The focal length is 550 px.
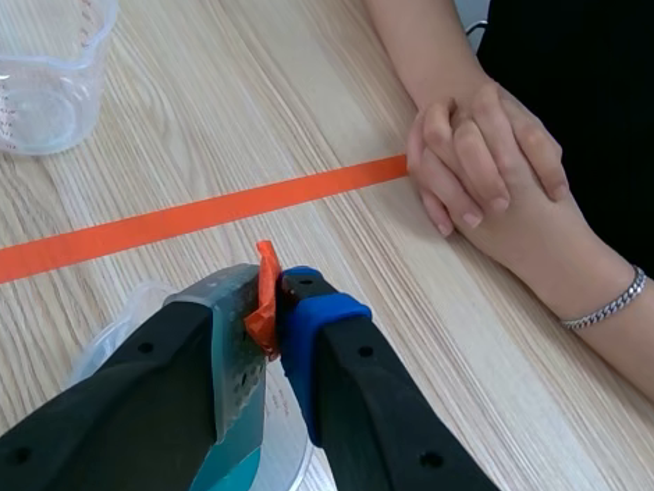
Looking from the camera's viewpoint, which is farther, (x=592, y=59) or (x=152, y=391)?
(x=592, y=59)

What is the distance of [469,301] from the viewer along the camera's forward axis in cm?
39.1

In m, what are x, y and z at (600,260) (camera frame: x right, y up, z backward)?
(0.190, -0.011, -0.378)

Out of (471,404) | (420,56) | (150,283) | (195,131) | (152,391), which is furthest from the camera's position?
(420,56)

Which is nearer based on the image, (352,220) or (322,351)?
(322,351)

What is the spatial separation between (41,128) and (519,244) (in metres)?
0.311

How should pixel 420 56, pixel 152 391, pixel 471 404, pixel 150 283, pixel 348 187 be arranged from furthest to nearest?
pixel 420 56
pixel 348 187
pixel 471 404
pixel 150 283
pixel 152 391

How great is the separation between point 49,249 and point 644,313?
1.258ft

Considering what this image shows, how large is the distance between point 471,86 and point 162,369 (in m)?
0.395

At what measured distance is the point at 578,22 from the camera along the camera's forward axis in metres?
0.477

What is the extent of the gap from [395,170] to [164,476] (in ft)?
1.206

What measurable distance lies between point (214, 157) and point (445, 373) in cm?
21.0

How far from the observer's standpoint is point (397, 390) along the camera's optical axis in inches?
3.10

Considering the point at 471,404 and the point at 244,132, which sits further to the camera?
the point at 244,132

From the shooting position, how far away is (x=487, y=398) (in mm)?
353

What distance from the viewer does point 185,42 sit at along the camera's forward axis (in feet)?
1.374

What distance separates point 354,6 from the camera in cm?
52.6

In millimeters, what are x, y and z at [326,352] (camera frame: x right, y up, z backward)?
(0, -19, -96)

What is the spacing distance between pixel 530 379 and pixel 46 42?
1.260 ft

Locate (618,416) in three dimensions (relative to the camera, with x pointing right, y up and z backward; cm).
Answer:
(21.2, -12.4, -38.7)

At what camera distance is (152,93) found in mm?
381

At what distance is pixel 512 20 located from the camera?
533 mm

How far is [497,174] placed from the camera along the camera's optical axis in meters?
0.363
